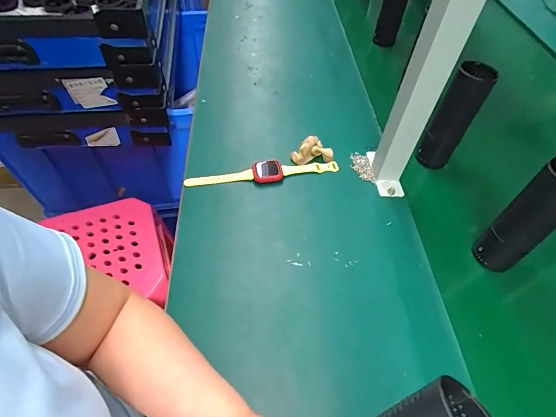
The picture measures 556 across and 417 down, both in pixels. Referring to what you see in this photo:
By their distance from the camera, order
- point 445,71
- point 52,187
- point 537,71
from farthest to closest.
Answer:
point 537,71 → point 52,187 → point 445,71

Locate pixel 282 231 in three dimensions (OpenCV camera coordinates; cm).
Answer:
(0.6, 3.2, 47.7)

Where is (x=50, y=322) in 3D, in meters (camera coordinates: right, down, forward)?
(-0.173, 0.087, 0.259)

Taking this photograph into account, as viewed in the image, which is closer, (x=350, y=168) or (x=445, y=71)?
(x=445, y=71)

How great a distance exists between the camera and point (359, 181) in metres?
0.543

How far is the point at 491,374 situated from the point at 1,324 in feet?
1.894

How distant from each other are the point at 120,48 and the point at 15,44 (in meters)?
0.141

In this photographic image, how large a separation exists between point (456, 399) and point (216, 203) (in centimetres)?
37.9

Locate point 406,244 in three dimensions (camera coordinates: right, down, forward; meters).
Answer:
(0.181, 0.051, 0.478)

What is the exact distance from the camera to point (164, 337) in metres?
0.336

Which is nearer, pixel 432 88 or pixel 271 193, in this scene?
pixel 432 88

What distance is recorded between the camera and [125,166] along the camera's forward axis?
797mm

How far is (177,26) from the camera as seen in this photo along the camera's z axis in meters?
1.042

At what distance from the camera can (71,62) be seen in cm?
50.8

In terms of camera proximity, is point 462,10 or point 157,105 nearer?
point 462,10

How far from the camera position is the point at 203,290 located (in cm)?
43.6

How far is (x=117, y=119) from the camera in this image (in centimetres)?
59.1

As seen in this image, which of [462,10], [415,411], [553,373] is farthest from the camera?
[553,373]

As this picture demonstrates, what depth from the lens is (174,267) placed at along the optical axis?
45.2cm

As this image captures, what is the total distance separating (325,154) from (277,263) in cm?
21.1

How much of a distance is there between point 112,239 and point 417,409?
74.0cm

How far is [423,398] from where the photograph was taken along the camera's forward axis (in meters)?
0.186

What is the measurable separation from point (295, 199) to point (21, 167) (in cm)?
63.5
